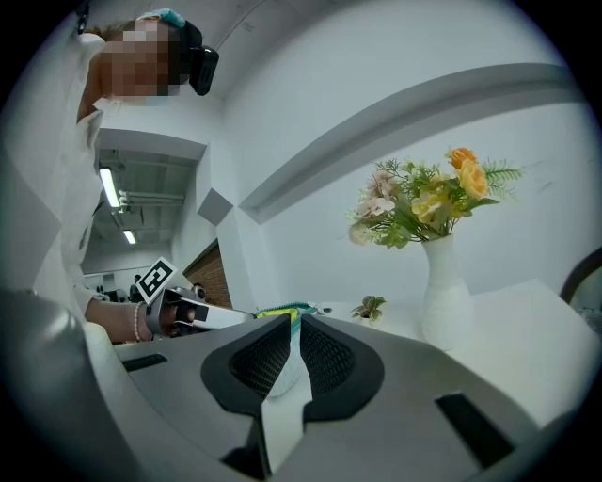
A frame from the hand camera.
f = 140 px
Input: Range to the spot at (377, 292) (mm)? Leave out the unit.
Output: 575
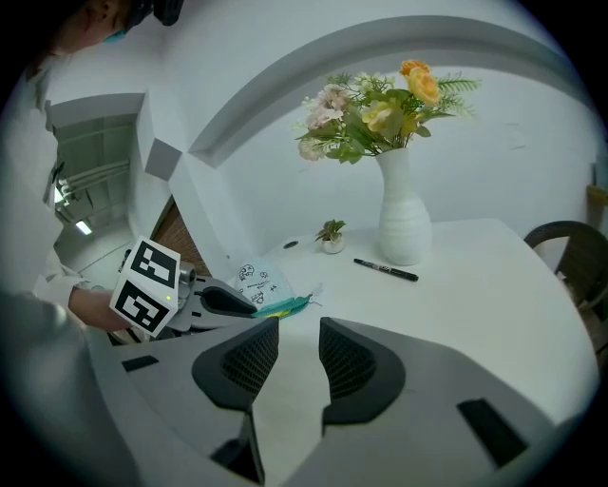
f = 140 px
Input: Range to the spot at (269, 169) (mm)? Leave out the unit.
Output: 663
